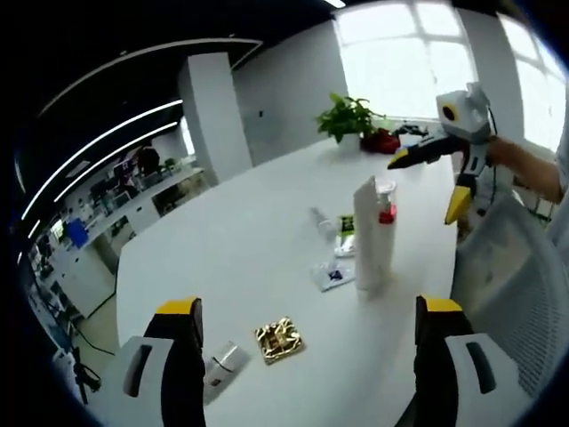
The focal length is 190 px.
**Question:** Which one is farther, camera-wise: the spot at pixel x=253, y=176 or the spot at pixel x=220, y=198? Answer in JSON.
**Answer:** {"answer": "spot at pixel x=253, y=176"}

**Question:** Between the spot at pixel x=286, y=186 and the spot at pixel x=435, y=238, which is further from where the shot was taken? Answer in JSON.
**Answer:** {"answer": "spot at pixel x=286, y=186"}

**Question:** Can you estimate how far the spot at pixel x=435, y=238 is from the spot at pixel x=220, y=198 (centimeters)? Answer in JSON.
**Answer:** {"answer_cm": 84.2}

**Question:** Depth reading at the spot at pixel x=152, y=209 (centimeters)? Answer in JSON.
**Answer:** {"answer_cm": 165.0}

